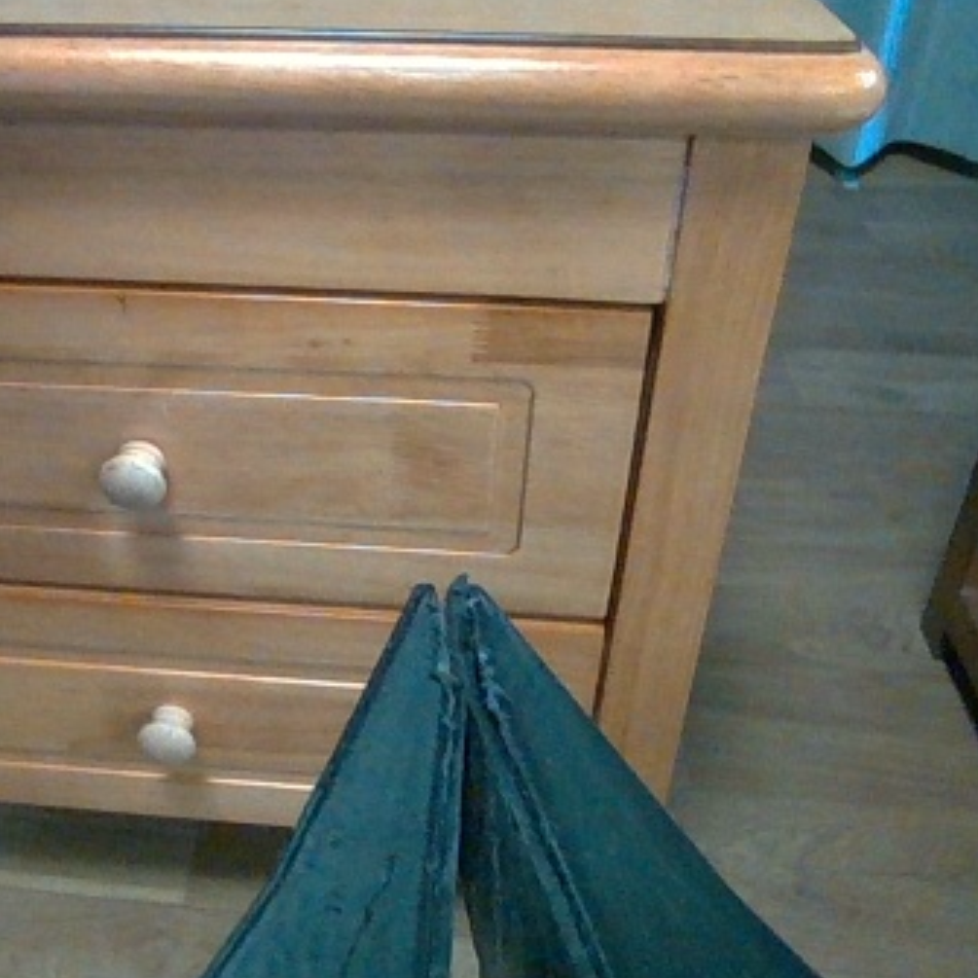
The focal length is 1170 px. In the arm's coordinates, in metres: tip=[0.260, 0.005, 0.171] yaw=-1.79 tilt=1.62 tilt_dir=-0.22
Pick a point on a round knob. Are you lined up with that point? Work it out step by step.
Round knob: at (132, 477)
Going straight down, the gripper lands: below the picture
Offset right in the picture ≈ -0.086 m
Offset up in the picture ≈ 0.281 m
Picture right, in the arm's axes = (cos(yaw), sin(yaw)) = (cos(-1.79), sin(-1.79)) = (-0.217, -0.976)
Picture up, in the arm's axes = (-sin(yaw), cos(yaw)) = (0.976, -0.217)
Move = offset right * picture right + offset up * picture up = -0.086 * (-0.217, -0.976) + 0.281 * (0.976, -0.217) = (0.293, 0.023) m
New position = tip + move = (0.260, 0.005) + (0.293, 0.023) = (0.553, 0.028) m
Length of the move = sqrt(0.293^2 + 0.023^2) = 0.294 m
Lined up (within 0.02 m)? 0.294 >= 0.02, so no
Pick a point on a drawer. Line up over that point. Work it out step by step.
Drawer: at (360, 448)
Going straight down, the gripper lands: below the picture
Offset right in the picture ≈ -0.002 m
Offset up in the picture ≈ 0.290 m
Picture right, in the arm's axes = (cos(yaw), sin(yaw)) = (cos(-1.79), sin(-1.79)) = (-0.217, -0.976)
Picture up, in the arm's axes = (-sin(yaw), cos(yaw)) = (0.976, -0.217)
Move = offset right * picture right + offset up * picture up = -0.002 * (-0.217, -0.976) + 0.290 * (0.976, -0.217) = (0.283, -0.061) m
New position = tip + move = (0.260, 0.005) + (0.283, -0.061) = (0.543, -0.056) m
Length of the move = sqrt(0.283^2 + (-0.061)^2) = 0.289 m
Lined up already (within 0.02 m)? 0.289 >= 0.02, so no
